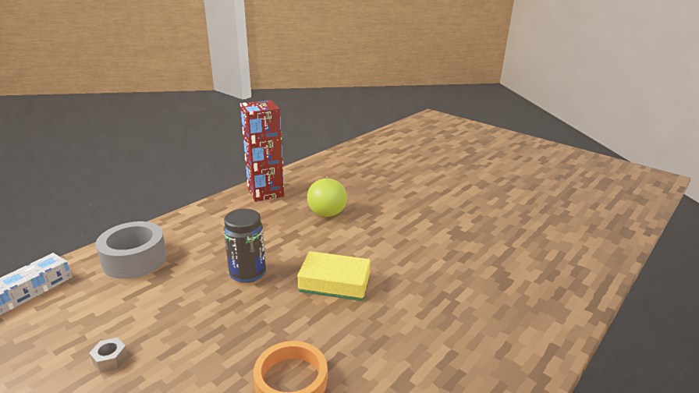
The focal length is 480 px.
(1) Need the closer of the nut seen at [111, 359] and the box seen at [263, 149] to the camera.
Solution: The nut.
(2) Okay, the point at [274, 175] versus the sponge seen at [335, 276]: which one's closer to the camera?
Solution: The sponge seen at [335, 276].
(3) At what distance from the camera does the point at [242, 173] appear?
Solution: 272.2cm.
(4) What's the range from the camera to the point at [193, 291]?
Solution: 78.5cm.
